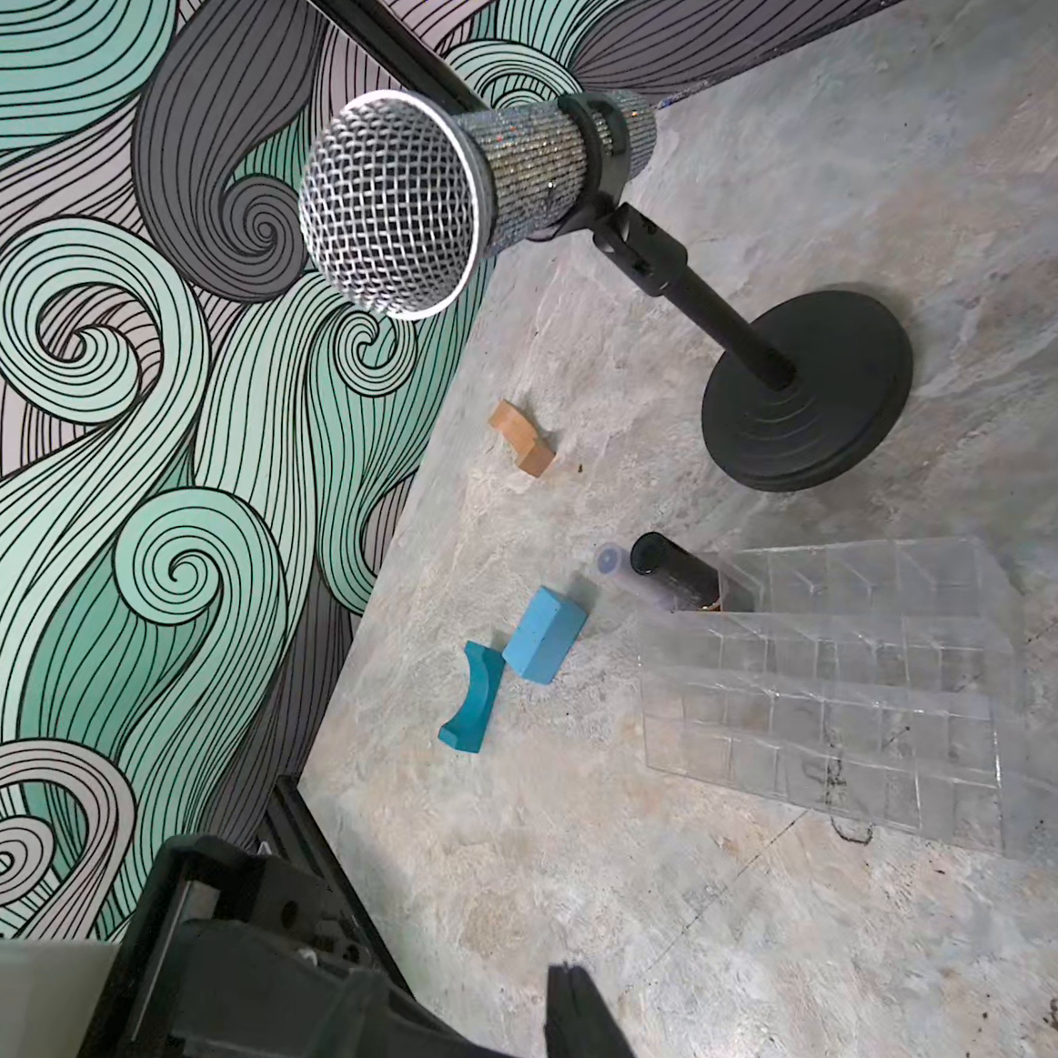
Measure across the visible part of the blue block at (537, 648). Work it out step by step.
Real size ≈ 5.8 cm
Opposite edges: (522, 676), (565, 599)
Size in the image = √((565 − 522)² + (676 − 599)²) = 88 px
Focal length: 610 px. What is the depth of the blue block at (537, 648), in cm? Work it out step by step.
Depth = focal length × real size / size in the image = 610 × 5.8 / 88 = 40.2 cm
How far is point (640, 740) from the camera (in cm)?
36.1
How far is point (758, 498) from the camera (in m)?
0.34
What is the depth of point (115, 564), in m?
0.55
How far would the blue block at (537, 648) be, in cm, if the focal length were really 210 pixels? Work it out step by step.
Depth = focal length × real size / size in the image = 210 × 5.8 / 88 = 13.8 cm
